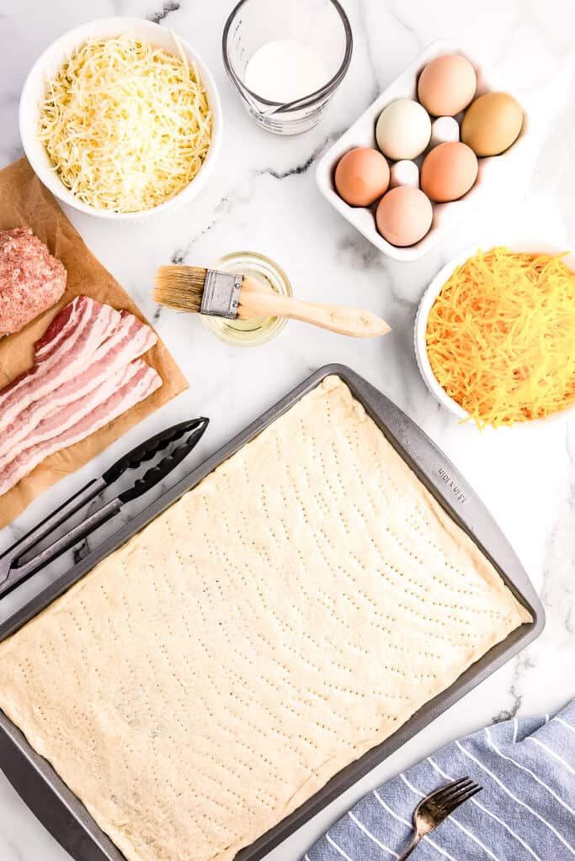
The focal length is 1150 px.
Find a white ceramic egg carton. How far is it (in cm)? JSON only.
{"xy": [367, 139], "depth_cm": 89.9}
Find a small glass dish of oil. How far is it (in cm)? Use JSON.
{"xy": [257, 324], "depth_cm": 95.0}
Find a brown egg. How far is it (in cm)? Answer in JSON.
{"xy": [446, 85], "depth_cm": 87.4}
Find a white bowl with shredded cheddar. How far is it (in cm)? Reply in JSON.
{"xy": [120, 118], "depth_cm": 87.3}
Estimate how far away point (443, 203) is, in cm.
89.5
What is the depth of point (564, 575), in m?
0.98
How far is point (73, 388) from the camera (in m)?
0.94
